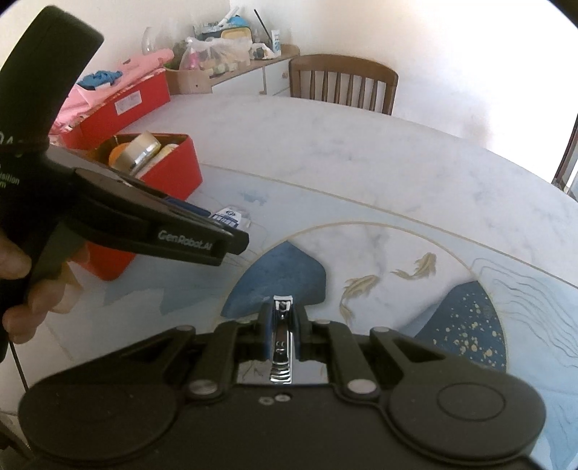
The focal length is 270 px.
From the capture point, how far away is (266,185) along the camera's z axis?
1.021 feet

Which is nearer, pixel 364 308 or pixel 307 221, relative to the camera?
pixel 364 308

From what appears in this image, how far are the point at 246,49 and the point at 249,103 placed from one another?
38.4cm

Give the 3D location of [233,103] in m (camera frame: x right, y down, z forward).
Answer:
(-0.110, -0.321, 0.535)

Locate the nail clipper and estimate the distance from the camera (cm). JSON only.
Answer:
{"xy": [281, 340], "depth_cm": 11.9}

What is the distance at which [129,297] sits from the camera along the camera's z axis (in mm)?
214

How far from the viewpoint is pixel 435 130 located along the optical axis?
418 mm

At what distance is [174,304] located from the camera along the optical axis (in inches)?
8.20

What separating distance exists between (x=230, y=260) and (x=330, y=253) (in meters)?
0.09

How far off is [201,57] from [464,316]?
0.85m

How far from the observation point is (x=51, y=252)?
0.318 feet

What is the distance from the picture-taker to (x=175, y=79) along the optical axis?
2.042 feet

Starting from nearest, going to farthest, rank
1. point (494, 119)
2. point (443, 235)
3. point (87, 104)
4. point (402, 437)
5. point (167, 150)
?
point (402, 437) → point (443, 235) → point (167, 150) → point (87, 104) → point (494, 119)

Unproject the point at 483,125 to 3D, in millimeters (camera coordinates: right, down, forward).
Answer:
(834, -502, 797)

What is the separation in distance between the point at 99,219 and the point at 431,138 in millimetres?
488

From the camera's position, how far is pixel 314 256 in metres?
0.24

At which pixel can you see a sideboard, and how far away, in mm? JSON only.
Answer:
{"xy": [249, 69], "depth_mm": 731}

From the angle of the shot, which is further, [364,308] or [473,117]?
[473,117]

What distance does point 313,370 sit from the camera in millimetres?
165
